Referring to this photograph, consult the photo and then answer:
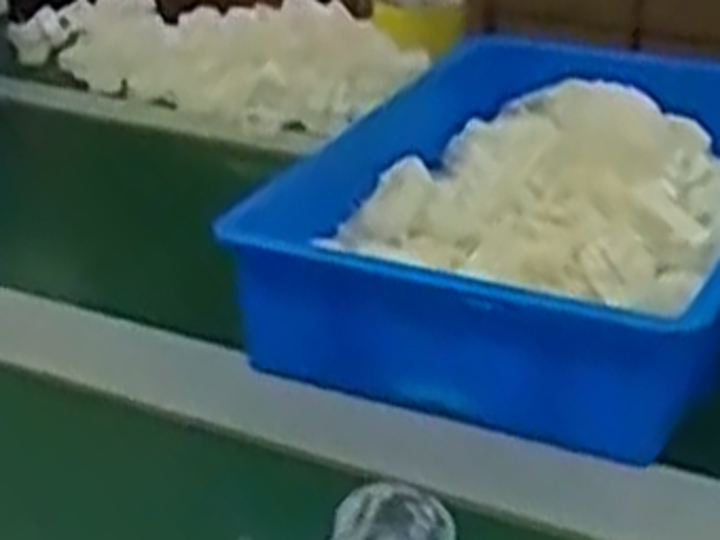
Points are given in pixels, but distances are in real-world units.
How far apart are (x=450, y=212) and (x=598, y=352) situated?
19.3 cm

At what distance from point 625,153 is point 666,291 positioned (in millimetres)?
157

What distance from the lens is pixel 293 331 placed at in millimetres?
885

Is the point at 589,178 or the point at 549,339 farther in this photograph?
the point at 589,178

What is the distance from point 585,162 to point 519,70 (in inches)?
7.43

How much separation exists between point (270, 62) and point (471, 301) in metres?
0.566

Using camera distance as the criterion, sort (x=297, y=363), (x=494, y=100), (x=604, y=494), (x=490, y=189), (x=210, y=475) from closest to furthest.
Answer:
(x=604, y=494), (x=297, y=363), (x=490, y=189), (x=494, y=100), (x=210, y=475)

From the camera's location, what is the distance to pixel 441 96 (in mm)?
1141

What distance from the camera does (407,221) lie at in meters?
0.972

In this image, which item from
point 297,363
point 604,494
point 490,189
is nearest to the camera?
point 604,494

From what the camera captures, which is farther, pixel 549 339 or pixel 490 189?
pixel 490 189

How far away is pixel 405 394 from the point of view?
85.4cm

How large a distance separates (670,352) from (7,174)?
84.8cm

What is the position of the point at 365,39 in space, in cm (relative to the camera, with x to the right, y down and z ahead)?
(0.3, -20.4, 142.8)

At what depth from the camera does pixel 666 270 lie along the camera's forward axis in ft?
3.046

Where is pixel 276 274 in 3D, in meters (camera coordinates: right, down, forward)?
(-0.047, 0.002, 0.877)

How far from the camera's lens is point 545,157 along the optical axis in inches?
41.40

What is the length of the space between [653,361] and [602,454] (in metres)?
0.061

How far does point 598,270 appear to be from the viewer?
3.006 ft

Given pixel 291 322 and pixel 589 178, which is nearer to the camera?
pixel 291 322

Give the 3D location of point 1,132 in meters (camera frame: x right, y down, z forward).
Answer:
(-0.332, -0.129, 1.442)

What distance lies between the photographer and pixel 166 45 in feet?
4.706

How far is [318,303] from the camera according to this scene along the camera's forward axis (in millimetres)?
873
